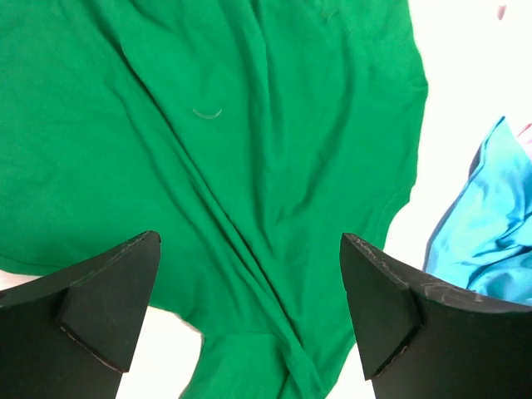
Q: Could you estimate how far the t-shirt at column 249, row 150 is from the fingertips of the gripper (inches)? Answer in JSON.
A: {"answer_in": 7.1}
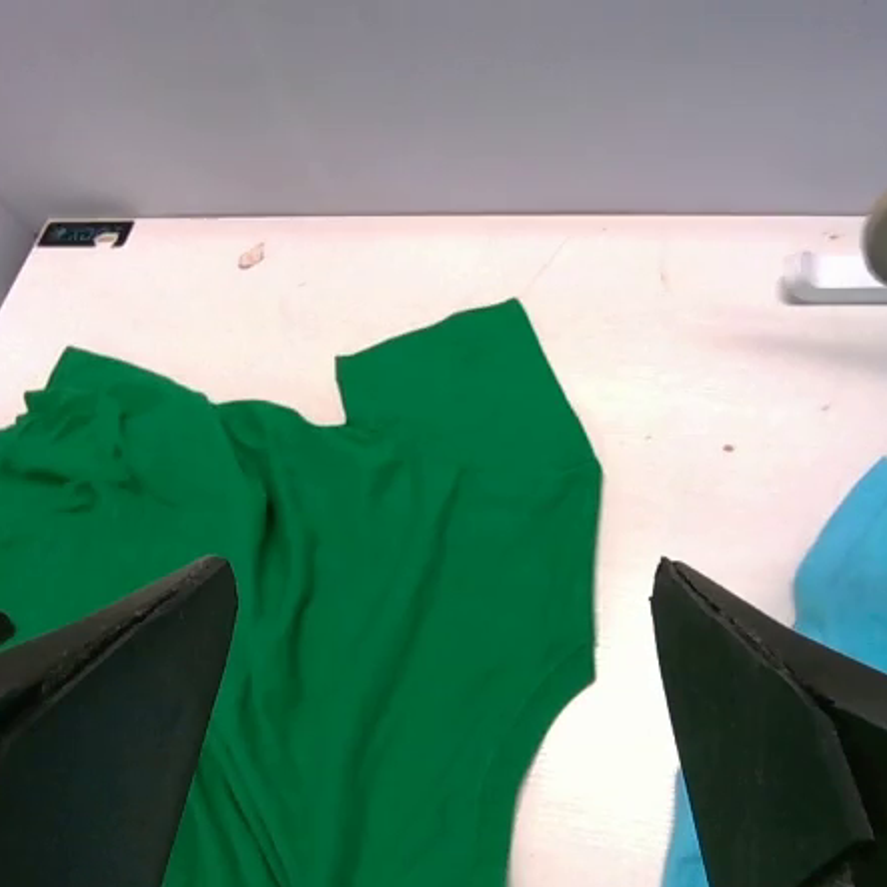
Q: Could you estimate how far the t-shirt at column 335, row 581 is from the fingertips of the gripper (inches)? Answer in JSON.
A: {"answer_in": 16.8}
